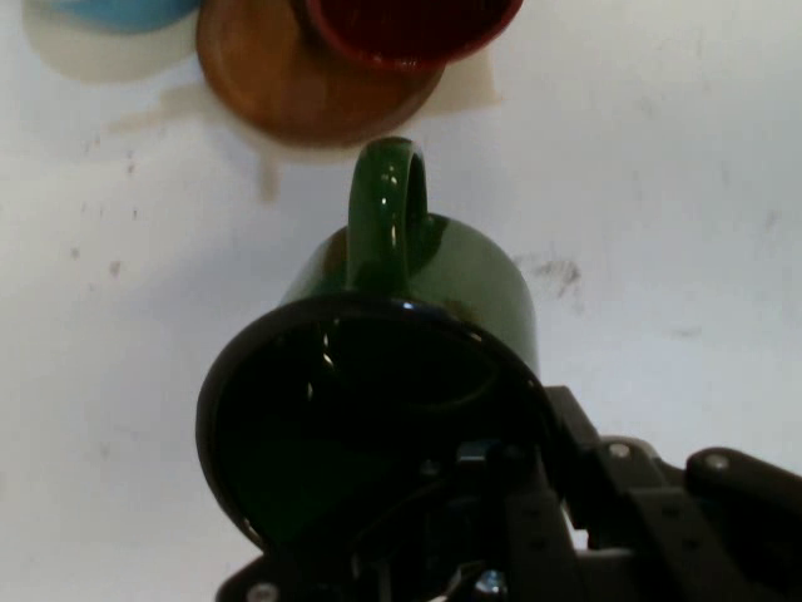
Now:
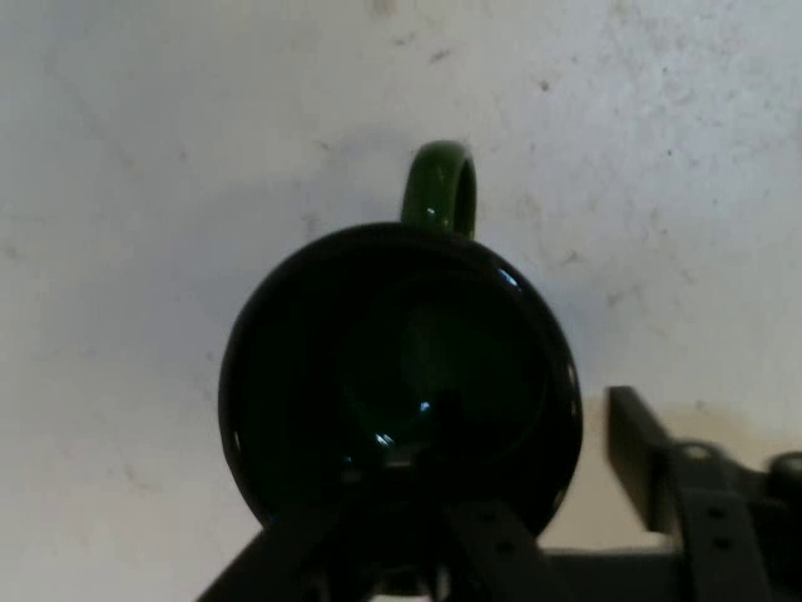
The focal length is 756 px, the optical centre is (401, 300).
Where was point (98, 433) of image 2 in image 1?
out of view
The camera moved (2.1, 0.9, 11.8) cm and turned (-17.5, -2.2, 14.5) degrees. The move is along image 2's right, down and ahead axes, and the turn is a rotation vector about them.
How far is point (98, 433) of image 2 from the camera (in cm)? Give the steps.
Match in image 1: out of view, so can't triangulate
Estimated depth ≈ 28.6 cm
